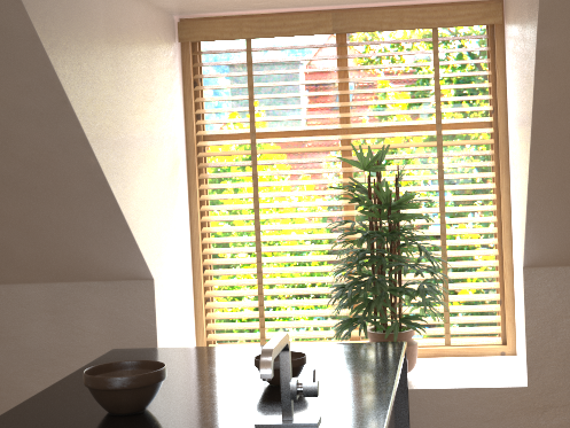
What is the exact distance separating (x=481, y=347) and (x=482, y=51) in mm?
1308

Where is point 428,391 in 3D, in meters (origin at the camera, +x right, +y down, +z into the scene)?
(0.56, 0.69, 3.94)

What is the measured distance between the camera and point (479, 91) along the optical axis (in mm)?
4500

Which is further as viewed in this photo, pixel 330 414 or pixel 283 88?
pixel 283 88

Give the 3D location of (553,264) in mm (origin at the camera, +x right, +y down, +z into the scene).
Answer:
(1023, 192, 3826)

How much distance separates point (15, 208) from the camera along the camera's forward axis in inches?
148

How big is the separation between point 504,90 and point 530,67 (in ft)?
4.24

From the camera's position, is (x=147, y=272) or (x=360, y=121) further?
(x=360, y=121)

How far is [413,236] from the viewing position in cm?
399

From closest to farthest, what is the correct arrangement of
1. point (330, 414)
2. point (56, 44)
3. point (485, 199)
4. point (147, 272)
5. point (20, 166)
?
point (330, 414) → point (56, 44) → point (20, 166) → point (147, 272) → point (485, 199)

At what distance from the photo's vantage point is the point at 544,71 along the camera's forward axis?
3001mm

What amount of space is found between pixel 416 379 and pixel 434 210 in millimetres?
773

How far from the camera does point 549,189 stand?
346 cm

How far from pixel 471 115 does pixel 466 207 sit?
42 cm

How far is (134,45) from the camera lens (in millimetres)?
3952

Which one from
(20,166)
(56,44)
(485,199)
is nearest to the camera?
(56,44)

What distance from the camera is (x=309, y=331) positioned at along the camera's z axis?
15.4 ft

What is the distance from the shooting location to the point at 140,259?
398 centimetres

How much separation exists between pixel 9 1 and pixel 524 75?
5.44ft

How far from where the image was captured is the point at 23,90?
3.23 m

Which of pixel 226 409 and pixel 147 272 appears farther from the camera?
pixel 147 272

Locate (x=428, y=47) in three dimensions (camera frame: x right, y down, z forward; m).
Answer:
(0.64, -0.75, 4.53)

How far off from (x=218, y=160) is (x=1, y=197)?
48.9 inches
